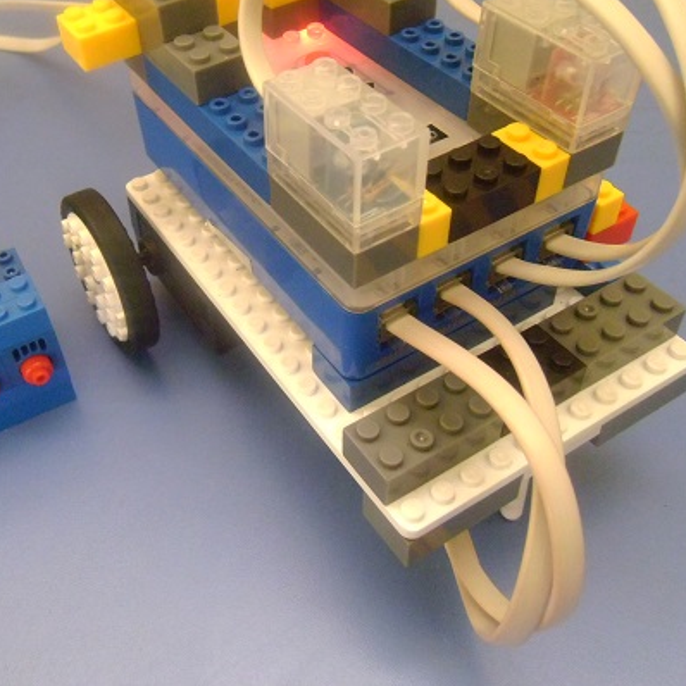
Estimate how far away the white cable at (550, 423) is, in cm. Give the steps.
Edges: (462, 283), (503, 627)
Real size ≈ 7.7 cm
Apparent size = √((503 − 462)² + (627 − 283)²) = 346 px
Focal length ≈ 830 px
Distance = focal length × real size ÷ apparent size = 830 × 7.7 ÷ 346 = 18.5 cm
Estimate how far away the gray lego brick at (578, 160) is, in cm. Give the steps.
Edges: (467, 120), (616, 158)
Real size ≈ 3.6 cm
Apparent size = √((616 − 467)² + (158 − 120)²) = 154 px
Distance = focal length × real size ÷ apparent size = 830 × 3.6 ÷ 154 = 19.4 cm
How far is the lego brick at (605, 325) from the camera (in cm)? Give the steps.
Edges: (549, 380), (681, 304)
Real size ≈ 3.7 cm
Apparent size = √((681 − 549)² + (380 − 304)²) = 152 px
Distance = focal length × real size ÷ apparent size = 830 × 3.7 ÷ 152 = 20.2 cm
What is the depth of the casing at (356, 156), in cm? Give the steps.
Edges: (267, 80), (420, 222)
Real size ≈ 4.1 cm
Apparent size = √((420 − 267)² + (222 − 80)²) = 209 px
Distance = focal length × real size ÷ apparent size = 830 × 4.1 ÷ 209 = 16.3 cm
